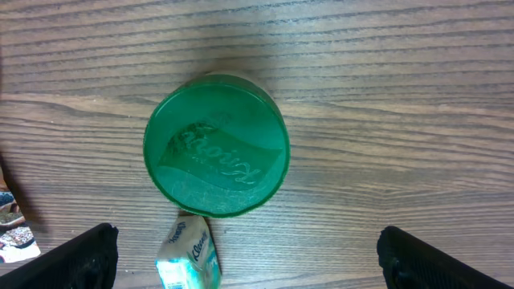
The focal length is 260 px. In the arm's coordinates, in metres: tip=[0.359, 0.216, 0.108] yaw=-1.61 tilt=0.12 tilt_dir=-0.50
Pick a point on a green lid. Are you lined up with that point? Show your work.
Green lid: pixel (217, 144)
Spot straight below the gripper: (251, 198)
Gap right in the picture ≈ -0.015 m
Gap up in the picture ≈ 0.026 m
Picture right, in the arm's axes = (cos(yaw), sin(yaw)) = (cos(-1.61), sin(-1.61)) = (-0.039, -0.999)
Picture up, in the arm's axes = (-sin(yaw), cos(yaw)) = (0.999, -0.039)
Move = gap right × picture right + gap up × picture up = -0.015 × (-0.039, -0.999) + 0.026 × (0.999, -0.039) = (0.027, 0.014) m
Target = tip + move = (0.359, 0.216) + (0.027, 0.014) = (0.386, 0.230) m
Length of the move = √(0.027² + 0.014²) = 0.030 m
Lined up (within 0.02 m)? 0.030 ≥ 0.02, so no
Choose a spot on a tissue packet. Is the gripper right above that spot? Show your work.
Tissue packet: pixel (186, 262)
Spot straight below the gripper: (251, 198)
Gap right in the picture ≈ -0.042 m
Gap up in the picture ≈ -0.069 m
Picture right, in the arm's axes = (cos(yaw), sin(yaw)) = (cos(-1.61), sin(-1.61)) = (-0.039, -0.999)
Picture up, in the arm's axes = (-sin(yaw), cos(yaw)) = (0.999, -0.039)
Move = gap right × picture right + gap up × picture up = -0.042 × (-0.039, -0.999) + (-0.069) × (0.999, -0.039) = (-0.067, 0.045) m
Target = tip + move = (0.359, 0.216) + (-0.067, 0.045) = (0.292, 0.261) m
Length of the move = √((-0.067)² + 0.045²) = 0.081 m
Lined up (within 0.02 m)? 0.081 ≥ 0.02, so no
